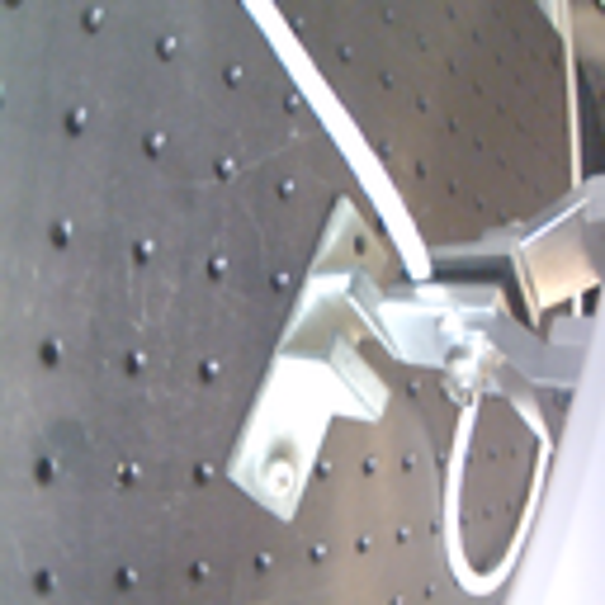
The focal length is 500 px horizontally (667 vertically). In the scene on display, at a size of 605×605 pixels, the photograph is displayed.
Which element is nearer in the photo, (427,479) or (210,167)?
(210,167)

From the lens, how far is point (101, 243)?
0.437 ft

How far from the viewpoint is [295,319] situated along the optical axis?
0.17m

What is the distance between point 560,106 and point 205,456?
310mm

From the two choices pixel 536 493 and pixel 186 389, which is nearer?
pixel 186 389

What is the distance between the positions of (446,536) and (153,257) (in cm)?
16.9

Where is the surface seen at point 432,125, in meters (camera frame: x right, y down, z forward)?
(0.062, -0.063, 0.223)

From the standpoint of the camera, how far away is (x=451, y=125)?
233mm

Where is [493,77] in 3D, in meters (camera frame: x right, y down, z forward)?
(0.110, -0.097, 0.261)

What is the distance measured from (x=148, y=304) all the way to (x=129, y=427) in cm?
2.7

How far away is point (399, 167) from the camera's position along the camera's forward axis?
20.8 centimetres

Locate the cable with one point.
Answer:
[356, 144]

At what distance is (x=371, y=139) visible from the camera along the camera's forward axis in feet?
0.65

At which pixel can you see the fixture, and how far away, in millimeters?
[309, 380], 164 millimeters

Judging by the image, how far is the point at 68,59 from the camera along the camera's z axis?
12.7cm

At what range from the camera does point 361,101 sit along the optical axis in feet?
0.64

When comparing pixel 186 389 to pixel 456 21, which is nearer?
pixel 186 389

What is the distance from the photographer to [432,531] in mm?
219

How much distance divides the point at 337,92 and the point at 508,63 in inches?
5.79
